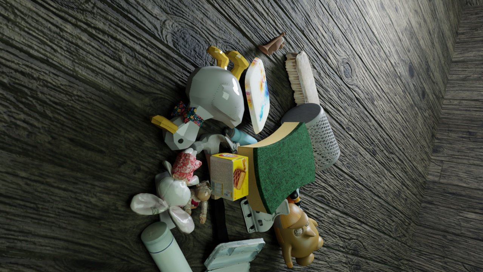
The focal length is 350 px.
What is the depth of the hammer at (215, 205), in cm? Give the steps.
Edge pixels: (221, 134), (216, 243)
Physical size parallel to the image plane ≈ 30.0 cm
Size in the image = sqrt((221 - 216)^2 + (243 - 134)^2) = 109 px
Depth = focal length * physical size / size in the image = 350 * 30.0 / 109 = 96.3 cm
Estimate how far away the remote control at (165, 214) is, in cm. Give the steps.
Edge pixels: (162, 172), (169, 229)
Physical size parallel to the image plane ≈ 13.9 cm
Size in the image = sqrt((169 - 162)^2 + (229 - 172)^2) = 57 px
Depth = focal length * physical size / size in the image = 350 * 13.9 / 57 = 85.4 cm
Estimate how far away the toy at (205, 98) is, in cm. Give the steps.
Edge pixels: (245, 58), (171, 149)
Physical size parallel to the image plane ≈ 28.3 cm
Size in the image = sqrt((245 - 171)^2 + (149 - 58)^2) = 117 px
Depth = focal length * physical size / size in the image = 350 * 28.3 / 117 = 84.7 cm
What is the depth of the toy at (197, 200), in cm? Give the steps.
Edge pixels: (208, 181), (200, 222)
Physical size parallel to the image plane ≈ 10.7 cm
Size in the image = sqrt((208 - 200)^2 + (222 - 181)^2) = 42 px
Depth = focal length * physical size / size in the image = 350 * 10.7 / 42 = 89.2 cm
